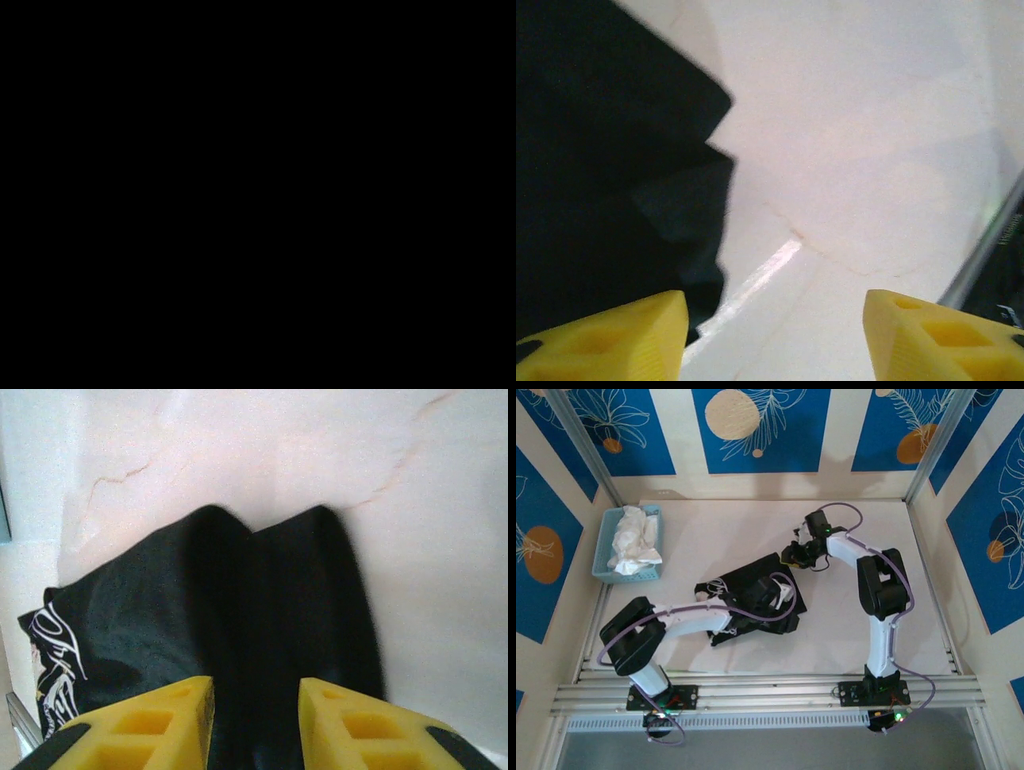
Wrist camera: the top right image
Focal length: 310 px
camera depth of the surface at (x=940, y=225): 24 cm
lens-to-surface at (x=922, y=148) distance: 24 cm
shallower of the surface at (x=603, y=253) and the surface at (x=683, y=97): the surface at (x=603, y=253)
measured distance the surface at (x=1007, y=277) to the surface at (x=603, y=253): 32 cm
the surface at (x=613, y=225) distance from viewpoint: 12 cm
